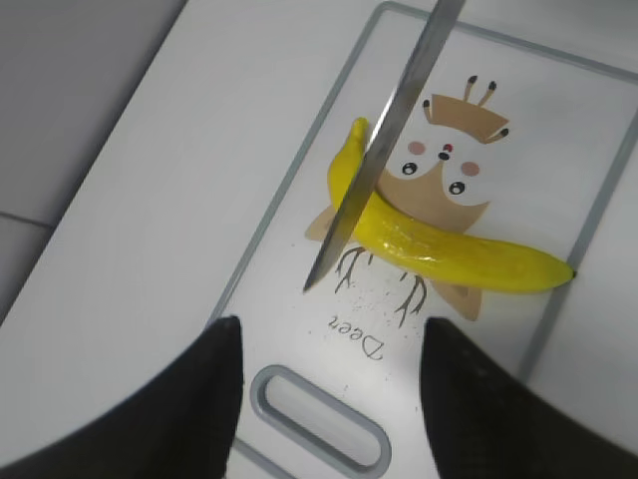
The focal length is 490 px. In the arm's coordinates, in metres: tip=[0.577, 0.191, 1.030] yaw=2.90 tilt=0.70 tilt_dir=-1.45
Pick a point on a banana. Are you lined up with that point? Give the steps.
Banana: at (464, 259)
Where the gripper would land if it went straight down: (425, 367)
Error right in the picture ≈ 0.032 m
Error up in the picture ≈ 0.067 m
Picture right, in the arm's axes = (cos(yaw), sin(yaw)) = (cos(2.90), sin(2.90)) = (-0.971, 0.239)
Picture up, in the arm's axes = (-sin(yaw), cos(yaw)) = (-0.239, -0.971)
Move = error right × picture right + error up × picture up = 0.032 × (-0.971, 0.239) + 0.067 × (-0.239, -0.971) = (-0.047, -0.057) m
New position = tip + move = (0.577, 0.191) + (-0.047, -0.057) = (0.530, 0.134) m
Length of the move = √((-0.047)² + (-0.057)²) = 0.074 m
Lined up (within 0.02 m)? 0.074 ≥ 0.02, so no
